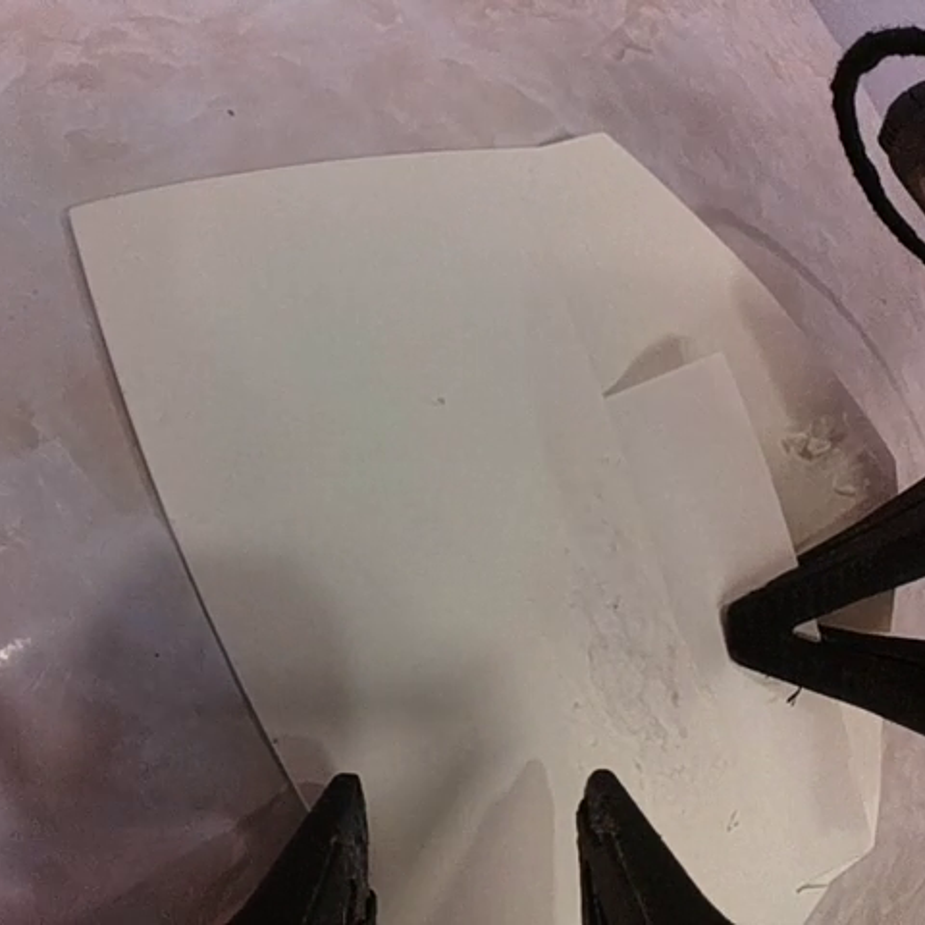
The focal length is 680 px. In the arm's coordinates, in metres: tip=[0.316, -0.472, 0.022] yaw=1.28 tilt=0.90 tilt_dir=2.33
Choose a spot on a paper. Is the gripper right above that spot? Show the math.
Paper: pixel (374, 419)
Going straight down, the gripper lands at: (431, 788)
Offset right in the image ≈ -0.010 m
Offset up in the image ≈ 0.063 m
Image right, in the arm's axes = (cos(yaw), sin(yaw)) = (cos(1.28), sin(1.28)) = (0.287, 0.958)
Image up, in the arm's axes = (-sin(yaw), cos(yaw)) = (-0.958, 0.287)
Move = offset right × image right + offset up × image up = -0.010 × (0.287, 0.958) + 0.063 × (-0.958, 0.287) = (-0.063, 0.009) m
Goal = tip + move = (0.316, -0.472) + (-0.063, 0.009) = (0.253, -0.463) m
Length of the move = √((-0.063)² + 0.009²) = 0.064 m
Lined up (within 0.02 m)? 0.064 ≥ 0.02, so no
